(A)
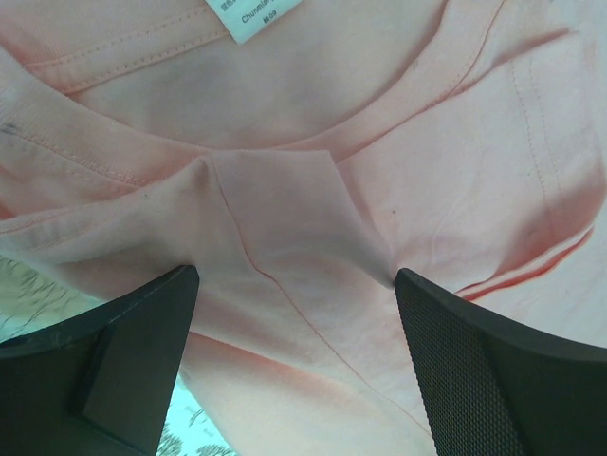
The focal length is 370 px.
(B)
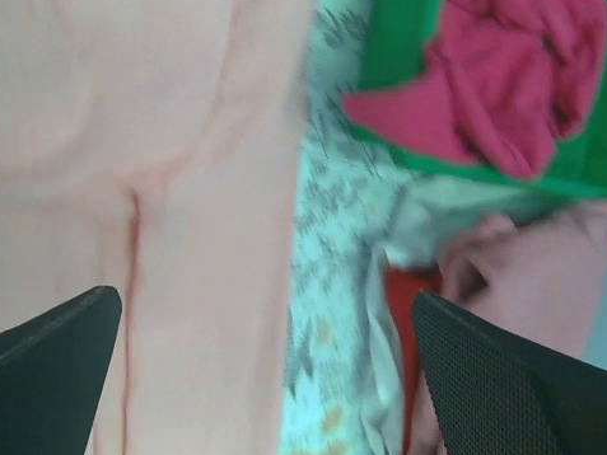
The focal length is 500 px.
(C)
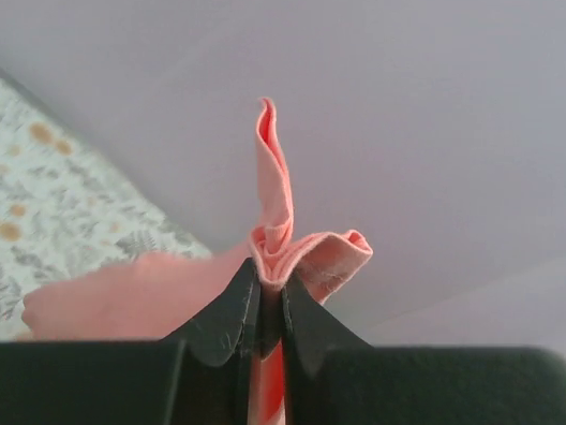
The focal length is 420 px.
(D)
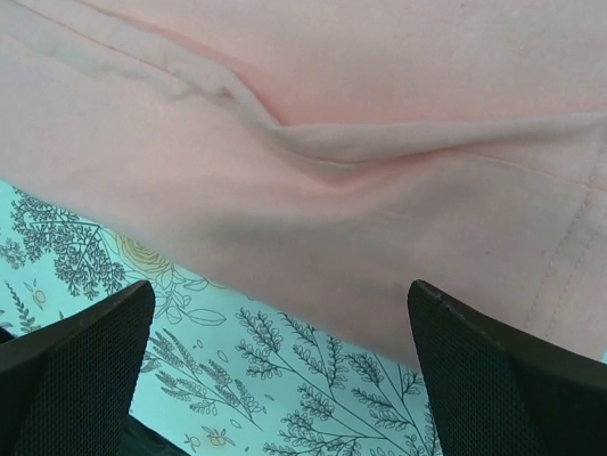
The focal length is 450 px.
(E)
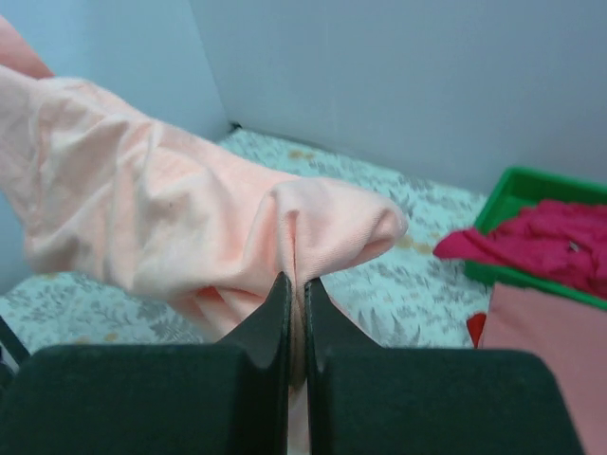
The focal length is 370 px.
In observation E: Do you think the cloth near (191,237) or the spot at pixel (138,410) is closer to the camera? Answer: the spot at pixel (138,410)
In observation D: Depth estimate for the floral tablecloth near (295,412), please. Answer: roughly 8.1 in
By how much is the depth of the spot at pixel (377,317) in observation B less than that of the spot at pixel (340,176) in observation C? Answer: 17.7 in
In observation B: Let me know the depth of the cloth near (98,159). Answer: roughly 9.6 in
